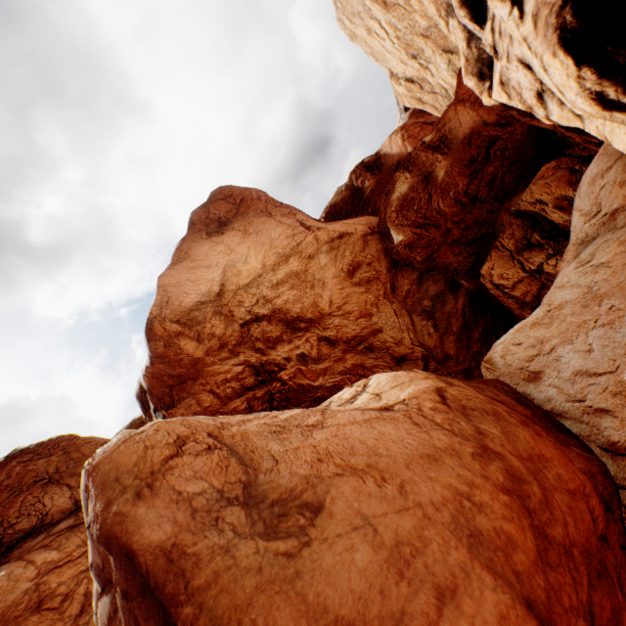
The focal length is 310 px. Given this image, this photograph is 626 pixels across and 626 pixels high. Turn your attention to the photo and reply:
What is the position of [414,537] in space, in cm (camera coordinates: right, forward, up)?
(115, 355, -255)

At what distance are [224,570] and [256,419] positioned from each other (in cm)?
324

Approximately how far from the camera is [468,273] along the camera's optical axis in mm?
18094

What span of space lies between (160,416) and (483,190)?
2293 centimetres

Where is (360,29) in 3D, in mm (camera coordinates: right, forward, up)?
(3031, 20000, 18094)

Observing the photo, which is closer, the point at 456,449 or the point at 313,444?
the point at 456,449

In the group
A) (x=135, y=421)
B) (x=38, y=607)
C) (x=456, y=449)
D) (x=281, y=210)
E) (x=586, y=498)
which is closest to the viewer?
(x=456, y=449)

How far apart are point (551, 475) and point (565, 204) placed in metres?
10.4

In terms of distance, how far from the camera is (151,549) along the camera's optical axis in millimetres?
3814

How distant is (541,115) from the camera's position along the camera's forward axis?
7.59 metres

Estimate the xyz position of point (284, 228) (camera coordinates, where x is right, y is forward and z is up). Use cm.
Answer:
(-188, 2042, 552)

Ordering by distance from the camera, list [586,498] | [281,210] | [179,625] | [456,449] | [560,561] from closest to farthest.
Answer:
[179,625] → [560,561] → [456,449] → [586,498] → [281,210]

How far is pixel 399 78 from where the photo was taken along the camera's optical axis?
21.1m

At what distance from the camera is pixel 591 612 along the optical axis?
12.4ft

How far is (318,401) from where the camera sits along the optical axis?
19438 mm

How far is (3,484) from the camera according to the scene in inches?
712

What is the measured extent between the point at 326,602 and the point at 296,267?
15.7 metres

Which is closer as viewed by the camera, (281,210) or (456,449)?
(456,449)

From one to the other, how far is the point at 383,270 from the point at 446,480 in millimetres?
15278

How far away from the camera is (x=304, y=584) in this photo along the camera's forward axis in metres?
3.27

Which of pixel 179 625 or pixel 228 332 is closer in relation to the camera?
pixel 179 625

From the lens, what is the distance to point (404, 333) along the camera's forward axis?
17.4 m

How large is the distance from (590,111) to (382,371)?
14.1 meters
